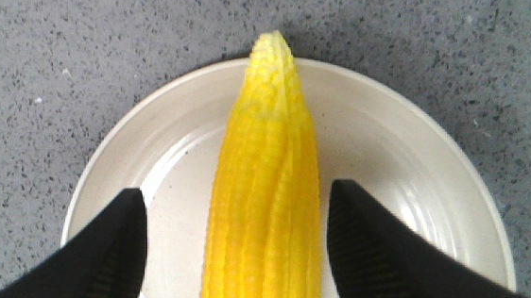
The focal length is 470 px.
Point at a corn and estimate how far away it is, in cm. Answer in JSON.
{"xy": [261, 283], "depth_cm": 16.1}
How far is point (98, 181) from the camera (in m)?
0.224
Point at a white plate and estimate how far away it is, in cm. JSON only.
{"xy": [378, 141], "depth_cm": 20.8}
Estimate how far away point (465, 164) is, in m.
0.193
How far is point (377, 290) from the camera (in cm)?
8.9
